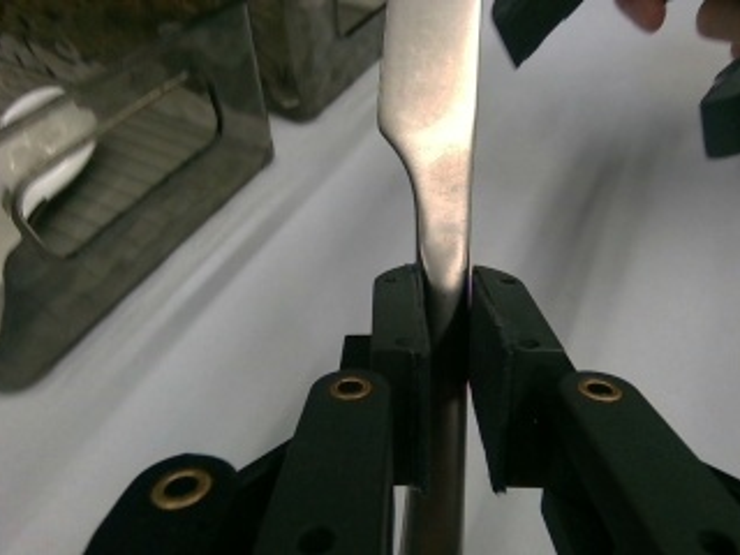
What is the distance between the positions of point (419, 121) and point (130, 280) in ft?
0.467

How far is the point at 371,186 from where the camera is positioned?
9.39 inches

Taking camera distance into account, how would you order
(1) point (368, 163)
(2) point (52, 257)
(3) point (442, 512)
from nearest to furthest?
(3) point (442, 512), (2) point (52, 257), (1) point (368, 163)

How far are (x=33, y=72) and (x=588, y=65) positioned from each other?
34.0 centimetres

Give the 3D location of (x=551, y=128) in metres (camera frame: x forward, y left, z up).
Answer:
(0.270, -0.100, 0.082)

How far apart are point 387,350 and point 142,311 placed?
0.149m

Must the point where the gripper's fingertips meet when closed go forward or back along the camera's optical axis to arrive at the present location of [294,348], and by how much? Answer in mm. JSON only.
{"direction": "forward", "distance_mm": 70}

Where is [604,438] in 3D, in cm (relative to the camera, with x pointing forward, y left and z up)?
(5.2, -2.5, -1.7)

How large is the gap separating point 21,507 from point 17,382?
0.133ft

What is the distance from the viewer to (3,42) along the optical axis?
30.4 cm

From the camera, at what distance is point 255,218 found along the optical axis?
0.225 meters

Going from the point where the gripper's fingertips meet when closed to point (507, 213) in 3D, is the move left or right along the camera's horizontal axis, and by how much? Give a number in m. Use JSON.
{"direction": "right", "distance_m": 0.047}

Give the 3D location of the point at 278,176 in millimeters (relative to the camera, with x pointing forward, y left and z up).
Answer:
(243, 43, 48)

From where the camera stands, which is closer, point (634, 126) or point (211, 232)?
point (211, 232)

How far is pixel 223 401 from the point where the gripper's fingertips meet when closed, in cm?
9.2

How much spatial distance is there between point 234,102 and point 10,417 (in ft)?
0.452

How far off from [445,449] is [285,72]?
22.0cm

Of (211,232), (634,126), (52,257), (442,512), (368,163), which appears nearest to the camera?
(442,512)

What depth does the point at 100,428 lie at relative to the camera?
164 mm

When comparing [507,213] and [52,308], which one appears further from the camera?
[507,213]

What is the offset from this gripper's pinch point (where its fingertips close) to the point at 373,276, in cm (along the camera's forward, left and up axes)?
(9.1, 1.5, 0.8)

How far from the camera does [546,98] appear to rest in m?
0.289

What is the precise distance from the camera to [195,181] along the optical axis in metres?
0.206

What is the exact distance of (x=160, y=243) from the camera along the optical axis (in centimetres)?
20.1

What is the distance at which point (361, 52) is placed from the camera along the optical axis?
0.965 feet

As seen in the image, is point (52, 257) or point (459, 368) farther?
point (52, 257)

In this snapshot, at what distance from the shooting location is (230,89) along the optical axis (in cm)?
20.3
